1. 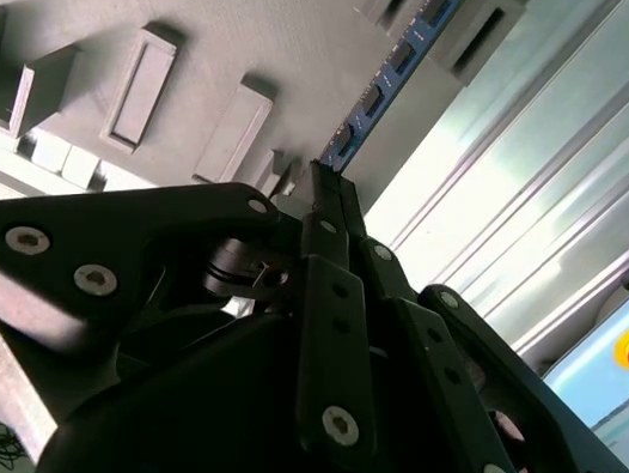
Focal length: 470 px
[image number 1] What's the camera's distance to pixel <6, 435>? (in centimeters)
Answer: I'd estimate 151.1 cm.
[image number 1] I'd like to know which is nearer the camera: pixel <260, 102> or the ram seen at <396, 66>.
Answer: Looks like the ram seen at <396, 66>.
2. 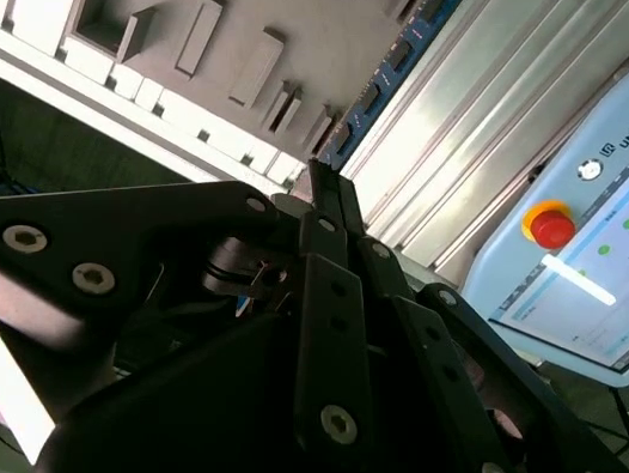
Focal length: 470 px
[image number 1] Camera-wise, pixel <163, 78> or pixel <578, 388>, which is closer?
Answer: Pixel <163, 78> is closer to the camera.
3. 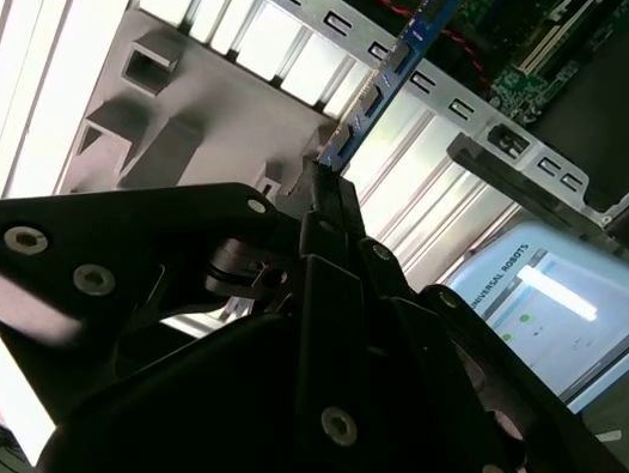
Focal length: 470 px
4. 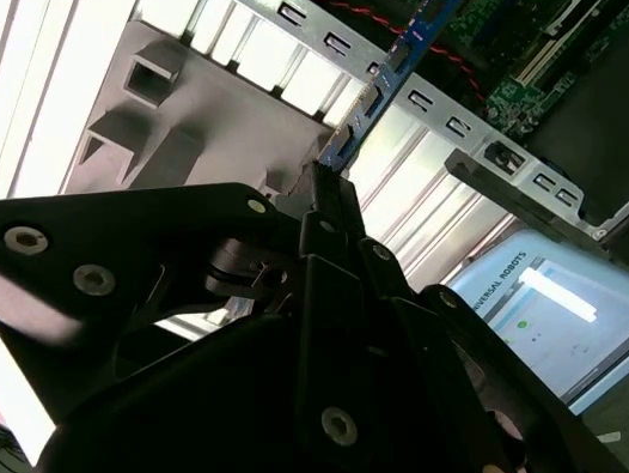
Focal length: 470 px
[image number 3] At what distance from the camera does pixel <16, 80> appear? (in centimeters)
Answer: Maybe 36.4 cm.
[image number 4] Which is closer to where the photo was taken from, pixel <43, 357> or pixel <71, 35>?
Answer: Pretty sure it's pixel <43, 357>.
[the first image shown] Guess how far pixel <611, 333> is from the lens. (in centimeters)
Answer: Its depth is about 26.7 cm.
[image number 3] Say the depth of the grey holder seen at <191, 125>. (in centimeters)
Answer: About 38.2 cm from the camera.
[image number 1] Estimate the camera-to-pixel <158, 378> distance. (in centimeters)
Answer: 6.5 cm from the camera.
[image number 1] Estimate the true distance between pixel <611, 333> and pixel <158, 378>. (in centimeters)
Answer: About 27.6 cm apart.
